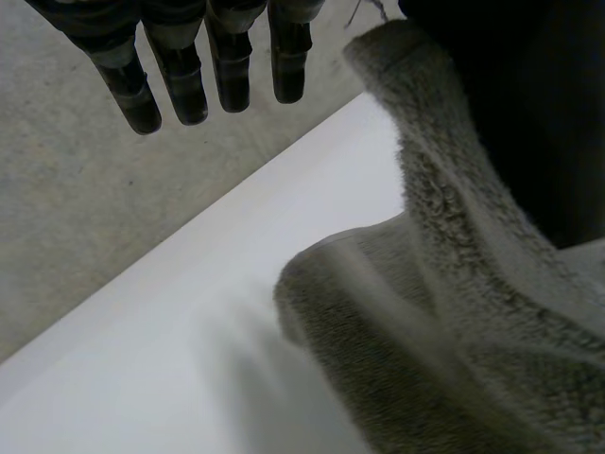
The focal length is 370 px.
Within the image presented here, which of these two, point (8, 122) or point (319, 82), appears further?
point (319, 82)

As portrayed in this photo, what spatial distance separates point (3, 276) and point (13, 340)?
9.3 centimetres

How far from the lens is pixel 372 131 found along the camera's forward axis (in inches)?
20.63

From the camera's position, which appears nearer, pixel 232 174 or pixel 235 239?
pixel 235 239

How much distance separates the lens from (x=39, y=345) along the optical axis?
0.494 m

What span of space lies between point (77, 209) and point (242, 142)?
0.888 ft

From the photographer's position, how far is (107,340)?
1.312ft

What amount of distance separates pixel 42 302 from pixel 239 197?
0.319 m

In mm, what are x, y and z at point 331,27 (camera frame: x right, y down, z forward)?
(51, -370, 674)

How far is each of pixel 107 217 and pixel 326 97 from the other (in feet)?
1.419

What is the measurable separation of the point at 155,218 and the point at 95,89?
0.651 feet

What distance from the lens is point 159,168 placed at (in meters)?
0.572

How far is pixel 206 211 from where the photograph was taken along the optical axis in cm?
60.6

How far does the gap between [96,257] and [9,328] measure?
5.68 inches

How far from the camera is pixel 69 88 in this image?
0.495 meters

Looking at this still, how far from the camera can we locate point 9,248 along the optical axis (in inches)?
19.50

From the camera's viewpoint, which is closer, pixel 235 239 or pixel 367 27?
pixel 235 239

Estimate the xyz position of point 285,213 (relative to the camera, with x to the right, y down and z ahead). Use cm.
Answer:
(-2.2, -2.0, 43.8)

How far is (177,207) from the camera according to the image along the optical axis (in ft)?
1.959

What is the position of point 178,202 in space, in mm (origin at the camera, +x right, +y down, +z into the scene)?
(-201, -44, 596)

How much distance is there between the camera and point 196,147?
1.949 feet
